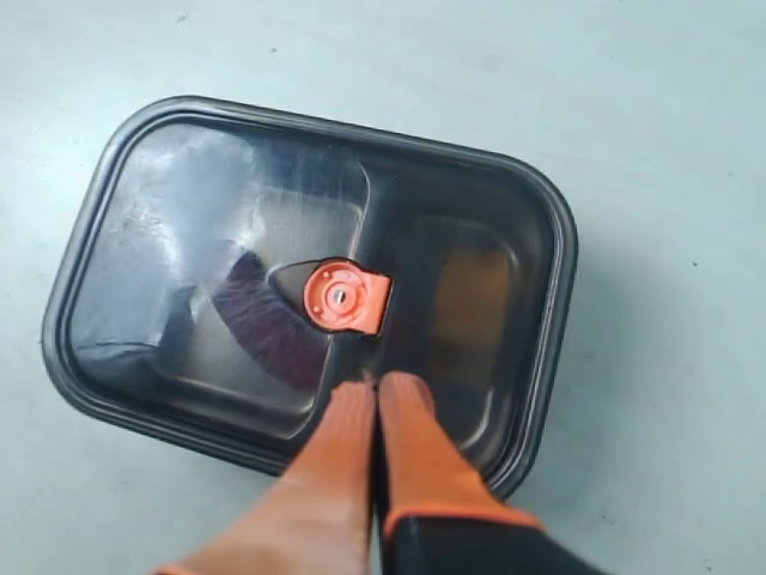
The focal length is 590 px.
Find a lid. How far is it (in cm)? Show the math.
Position in the image: (261, 258)
Edges: (67, 250), (558, 348)
Size in pixels = sqrt((558 - 67)^2 + (348 - 250)^2) = 501 px
True size ≈ 22.2 cm
Distance = focal length * true size / size in pixels = 590 * 22.2 / 501 = 26.1 cm
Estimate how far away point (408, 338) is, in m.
0.24
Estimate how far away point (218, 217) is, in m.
0.27
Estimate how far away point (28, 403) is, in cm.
33.7
